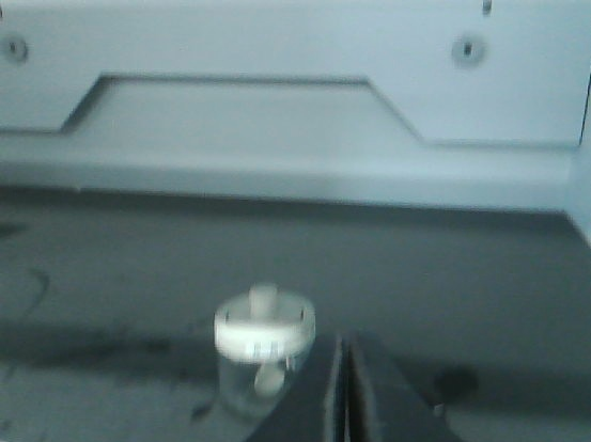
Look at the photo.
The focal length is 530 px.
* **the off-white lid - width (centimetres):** 7.8
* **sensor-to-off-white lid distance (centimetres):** 40.7
